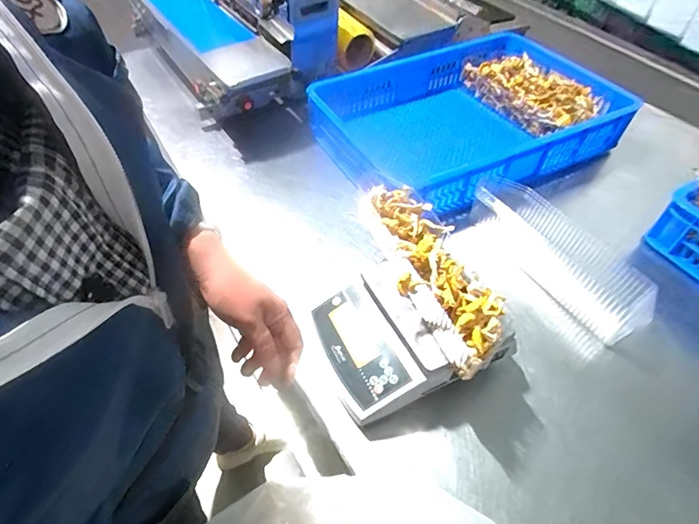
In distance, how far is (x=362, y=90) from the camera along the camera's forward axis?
3.642 feet

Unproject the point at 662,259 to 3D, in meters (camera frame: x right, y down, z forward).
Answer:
(0.553, -0.003, 0.826)

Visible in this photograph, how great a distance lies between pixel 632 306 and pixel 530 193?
0.242 meters

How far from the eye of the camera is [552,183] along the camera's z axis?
978 millimetres

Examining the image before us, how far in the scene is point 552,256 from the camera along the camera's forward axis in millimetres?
733

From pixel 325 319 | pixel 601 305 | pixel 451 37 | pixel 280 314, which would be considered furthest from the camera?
pixel 451 37

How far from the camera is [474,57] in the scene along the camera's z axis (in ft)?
4.040

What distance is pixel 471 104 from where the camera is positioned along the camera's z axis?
1145 millimetres

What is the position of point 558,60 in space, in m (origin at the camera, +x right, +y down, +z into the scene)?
(0.482, -0.466, 1.082)

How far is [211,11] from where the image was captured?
134.3 centimetres

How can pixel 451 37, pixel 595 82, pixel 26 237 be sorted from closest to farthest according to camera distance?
1. pixel 26 237
2. pixel 595 82
3. pixel 451 37

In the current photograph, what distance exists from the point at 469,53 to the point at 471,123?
272 millimetres

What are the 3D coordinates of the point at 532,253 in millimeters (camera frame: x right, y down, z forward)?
(303, -13, 755)

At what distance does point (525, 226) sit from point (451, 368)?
334mm

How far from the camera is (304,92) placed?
101.0 cm

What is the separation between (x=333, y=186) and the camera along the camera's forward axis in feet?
3.059

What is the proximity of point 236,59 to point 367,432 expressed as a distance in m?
1.403

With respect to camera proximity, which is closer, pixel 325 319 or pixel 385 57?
pixel 325 319

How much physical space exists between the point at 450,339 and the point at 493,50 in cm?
95.7

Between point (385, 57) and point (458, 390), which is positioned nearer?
point (458, 390)

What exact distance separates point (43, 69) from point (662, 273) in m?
0.938

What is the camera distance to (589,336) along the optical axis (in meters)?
0.700

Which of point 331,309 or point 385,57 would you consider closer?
point 331,309
